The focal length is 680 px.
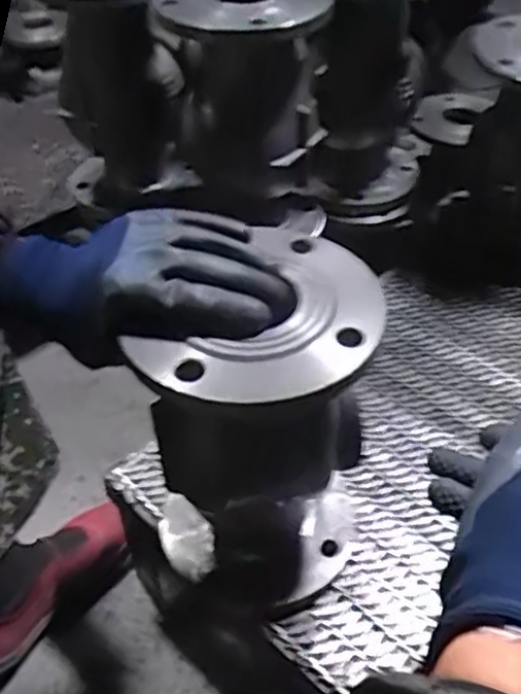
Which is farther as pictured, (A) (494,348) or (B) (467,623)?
(A) (494,348)

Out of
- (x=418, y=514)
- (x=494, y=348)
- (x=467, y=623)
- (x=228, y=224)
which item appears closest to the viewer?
(x=467, y=623)

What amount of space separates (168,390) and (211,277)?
0.08m

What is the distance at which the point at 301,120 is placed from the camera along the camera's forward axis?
2.262 ft

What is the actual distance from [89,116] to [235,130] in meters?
0.19

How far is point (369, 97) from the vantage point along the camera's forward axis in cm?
82.4

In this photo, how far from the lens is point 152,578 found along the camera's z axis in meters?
0.80

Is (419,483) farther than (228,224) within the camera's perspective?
Yes

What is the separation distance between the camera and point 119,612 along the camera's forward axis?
791mm

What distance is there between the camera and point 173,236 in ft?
1.44

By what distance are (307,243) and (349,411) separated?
0.13 m

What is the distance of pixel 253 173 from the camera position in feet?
2.39

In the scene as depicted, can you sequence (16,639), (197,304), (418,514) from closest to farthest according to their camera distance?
(197,304), (418,514), (16,639)

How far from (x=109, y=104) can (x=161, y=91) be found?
61 millimetres

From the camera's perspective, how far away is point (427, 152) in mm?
1050

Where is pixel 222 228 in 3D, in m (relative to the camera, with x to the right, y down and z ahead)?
(-0.025, -0.081, 0.462)

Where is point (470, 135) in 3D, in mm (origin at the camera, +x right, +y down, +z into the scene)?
(292, -295, 936)

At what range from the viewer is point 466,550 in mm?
302

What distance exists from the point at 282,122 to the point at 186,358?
35.1 cm

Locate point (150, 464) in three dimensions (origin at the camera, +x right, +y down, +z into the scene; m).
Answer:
(-0.108, 0.116, 0.684)

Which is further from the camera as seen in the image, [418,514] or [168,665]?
[168,665]

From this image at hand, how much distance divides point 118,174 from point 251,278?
18.98 inches

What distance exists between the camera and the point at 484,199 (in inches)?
34.76
